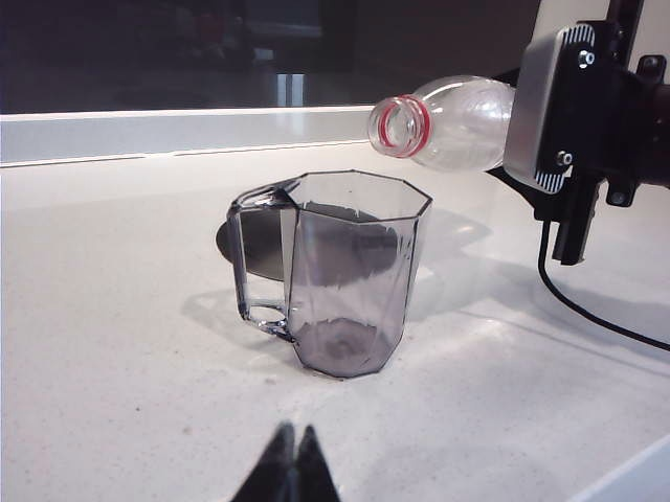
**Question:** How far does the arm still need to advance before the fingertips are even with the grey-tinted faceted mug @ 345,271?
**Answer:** Around 143 mm

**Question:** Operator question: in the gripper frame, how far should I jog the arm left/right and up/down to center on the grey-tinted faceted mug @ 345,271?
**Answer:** 9 mm right, then 47 mm down

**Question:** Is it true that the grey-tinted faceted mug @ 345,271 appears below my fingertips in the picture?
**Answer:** No

